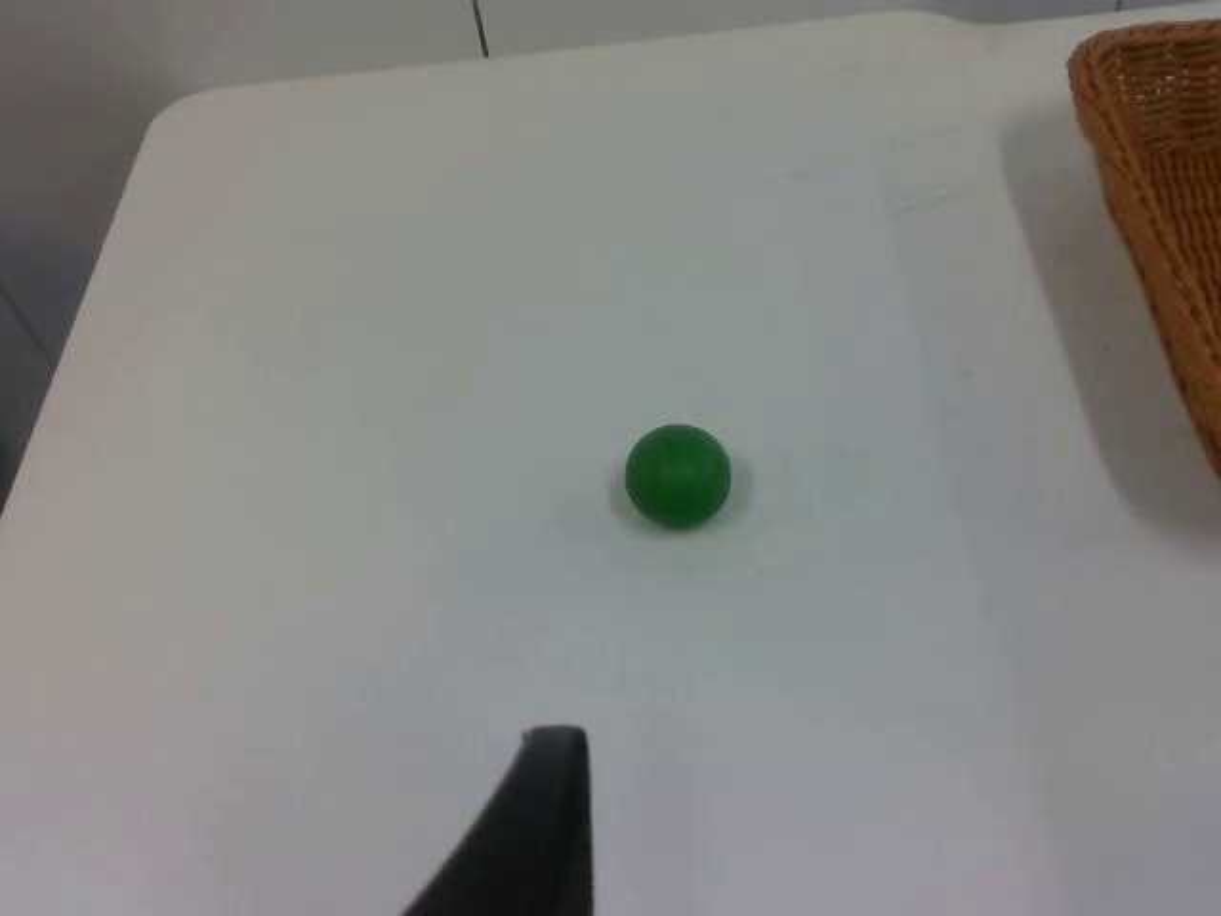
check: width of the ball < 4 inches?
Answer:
yes
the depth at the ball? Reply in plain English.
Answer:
The ball sits about 18.5 inches away.
